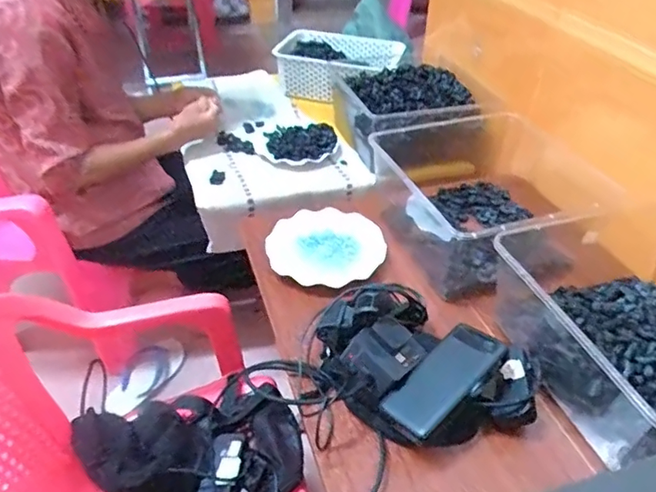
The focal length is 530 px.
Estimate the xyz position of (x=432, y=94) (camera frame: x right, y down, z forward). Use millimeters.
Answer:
(248, -359, 1266)

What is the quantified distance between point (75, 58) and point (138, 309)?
78.0cm

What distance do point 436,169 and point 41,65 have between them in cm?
87.0

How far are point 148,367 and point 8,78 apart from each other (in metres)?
0.743

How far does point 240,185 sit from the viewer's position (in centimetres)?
110.8

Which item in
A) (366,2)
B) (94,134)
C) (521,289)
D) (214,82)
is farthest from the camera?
(366,2)

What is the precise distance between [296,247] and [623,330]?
1.582 feet

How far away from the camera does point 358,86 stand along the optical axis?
1.269 m

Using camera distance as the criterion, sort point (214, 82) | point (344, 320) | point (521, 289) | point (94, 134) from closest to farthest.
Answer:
1. point (344, 320)
2. point (521, 289)
3. point (94, 134)
4. point (214, 82)

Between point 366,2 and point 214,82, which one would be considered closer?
point 214,82

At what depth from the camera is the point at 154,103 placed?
4.318 ft

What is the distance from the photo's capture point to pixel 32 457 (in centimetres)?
71.6

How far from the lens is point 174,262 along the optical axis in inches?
51.98

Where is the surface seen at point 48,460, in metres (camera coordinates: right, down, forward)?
(-0.389, 0.298, 0.743)

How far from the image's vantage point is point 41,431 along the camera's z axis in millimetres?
742

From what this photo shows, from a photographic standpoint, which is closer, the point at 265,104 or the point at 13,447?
the point at 13,447

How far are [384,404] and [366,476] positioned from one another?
0.081 m

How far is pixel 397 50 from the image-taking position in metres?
1.481

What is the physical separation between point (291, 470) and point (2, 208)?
775 millimetres

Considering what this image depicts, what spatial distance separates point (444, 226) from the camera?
886 mm

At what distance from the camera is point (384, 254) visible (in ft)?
2.838

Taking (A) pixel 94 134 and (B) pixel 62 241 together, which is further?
(B) pixel 62 241

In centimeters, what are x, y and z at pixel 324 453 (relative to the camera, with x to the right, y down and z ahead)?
(-0.4, 23.5, 60.4)
